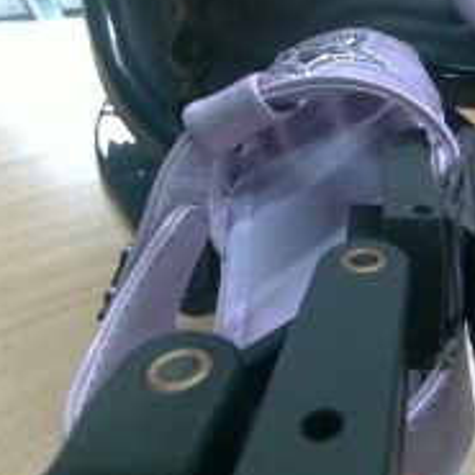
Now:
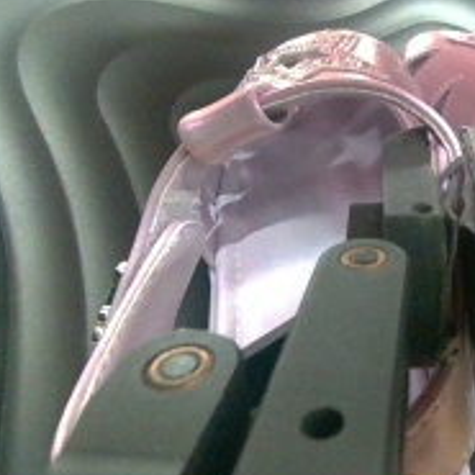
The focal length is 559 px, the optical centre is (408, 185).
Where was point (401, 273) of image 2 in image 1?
on the gripper
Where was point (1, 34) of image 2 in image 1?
out of view
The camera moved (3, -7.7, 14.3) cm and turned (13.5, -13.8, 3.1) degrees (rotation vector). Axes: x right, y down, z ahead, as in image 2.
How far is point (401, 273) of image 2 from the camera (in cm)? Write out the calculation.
Same point in image 1: it moves with the camera, so can't triangulate
Depth ≈ 7.4 cm
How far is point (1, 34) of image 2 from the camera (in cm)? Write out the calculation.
Same point in image 1: out of view, so can't triangulate
Depth ≈ 19.9 cm
